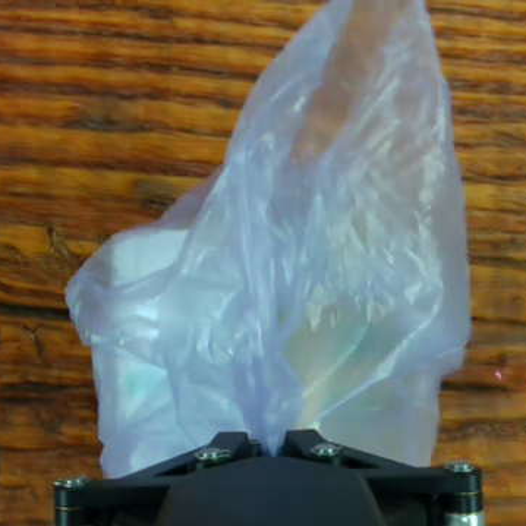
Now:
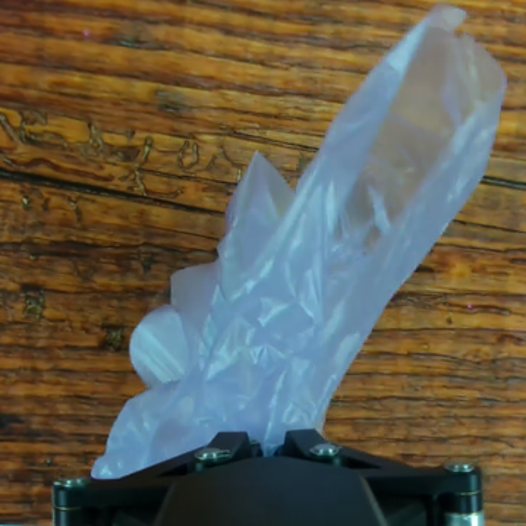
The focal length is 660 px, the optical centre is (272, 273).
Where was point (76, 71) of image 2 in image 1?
[32, 164]
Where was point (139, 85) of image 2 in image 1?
[114, 177]
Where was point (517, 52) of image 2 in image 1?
out of view
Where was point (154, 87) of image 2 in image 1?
[133, 178]
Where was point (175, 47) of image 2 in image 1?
[158, 127]
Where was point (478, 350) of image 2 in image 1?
out of view
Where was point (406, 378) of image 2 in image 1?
out of view
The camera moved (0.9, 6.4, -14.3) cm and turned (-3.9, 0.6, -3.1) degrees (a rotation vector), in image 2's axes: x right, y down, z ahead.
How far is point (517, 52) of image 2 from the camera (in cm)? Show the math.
Same point in image 1: out of view, so can't triangulate
Estimated depth ≈ 61.8 cm
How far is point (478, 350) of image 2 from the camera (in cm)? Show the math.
Same point in image 1: out of view, so can't triangulate
Estimated depth ≈ 64.8 cm
